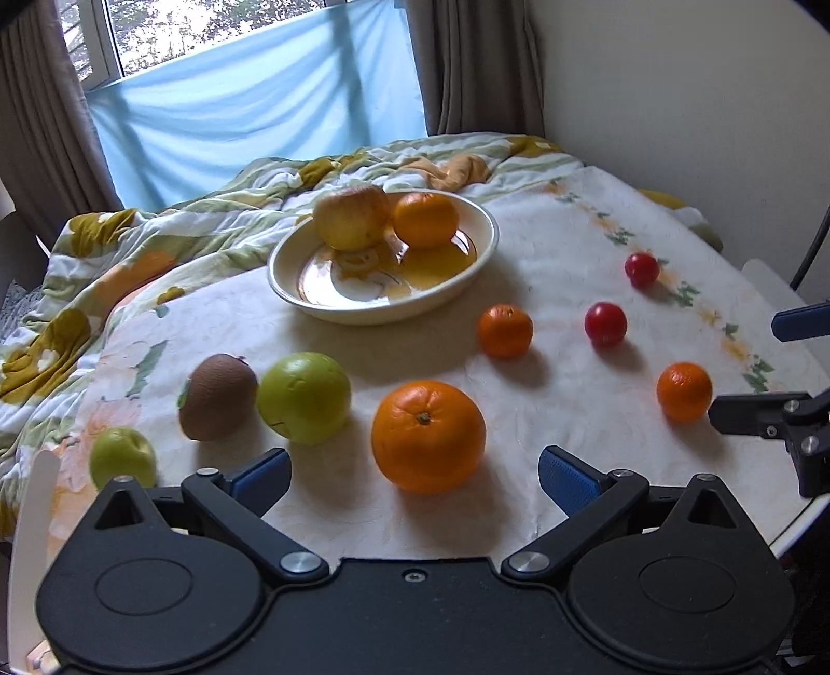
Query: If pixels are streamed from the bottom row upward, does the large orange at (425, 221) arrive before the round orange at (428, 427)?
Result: No
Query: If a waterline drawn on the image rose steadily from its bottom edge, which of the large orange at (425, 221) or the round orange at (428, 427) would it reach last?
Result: The large orange
